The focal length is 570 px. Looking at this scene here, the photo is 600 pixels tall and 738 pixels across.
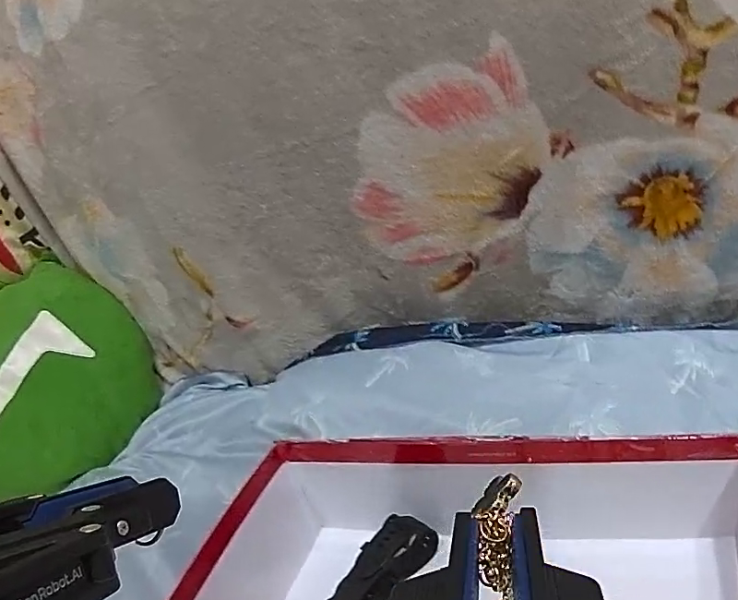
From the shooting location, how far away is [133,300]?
702 mm

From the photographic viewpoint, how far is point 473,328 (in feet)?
1.748

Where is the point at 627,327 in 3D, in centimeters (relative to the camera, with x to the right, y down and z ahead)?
(23.2, 2.1, 47.9)

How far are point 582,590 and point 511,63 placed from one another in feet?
1.235

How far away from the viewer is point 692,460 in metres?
0.280

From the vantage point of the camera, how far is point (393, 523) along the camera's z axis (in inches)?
14.33

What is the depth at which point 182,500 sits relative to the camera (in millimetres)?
522

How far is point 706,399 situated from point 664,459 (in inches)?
4.74

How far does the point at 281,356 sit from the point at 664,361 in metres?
0.414

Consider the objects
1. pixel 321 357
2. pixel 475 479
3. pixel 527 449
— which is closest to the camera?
pixel 527 449

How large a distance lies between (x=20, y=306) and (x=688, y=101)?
0.781 metres

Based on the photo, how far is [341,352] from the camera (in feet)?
1.911

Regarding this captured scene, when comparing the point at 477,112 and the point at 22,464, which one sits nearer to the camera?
the point at 477,112

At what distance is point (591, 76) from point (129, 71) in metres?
0.407

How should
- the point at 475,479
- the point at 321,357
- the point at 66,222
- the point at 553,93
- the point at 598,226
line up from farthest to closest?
the point at 66,222
the point at 321,357
the point at 598,226
the point at 553,93
the point at 475,479

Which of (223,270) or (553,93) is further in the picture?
(223,270)

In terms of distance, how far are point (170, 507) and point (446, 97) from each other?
33.6cm

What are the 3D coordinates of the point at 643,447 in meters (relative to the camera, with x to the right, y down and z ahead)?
(0.155, 0.082, 0.291)

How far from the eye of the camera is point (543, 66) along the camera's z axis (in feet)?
1.224

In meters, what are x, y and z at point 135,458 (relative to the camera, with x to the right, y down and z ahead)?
(-0.279, 0.169, 0.609)

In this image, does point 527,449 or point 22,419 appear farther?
point 22,419

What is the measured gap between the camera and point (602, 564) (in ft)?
1.035

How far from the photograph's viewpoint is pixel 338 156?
1.555ft
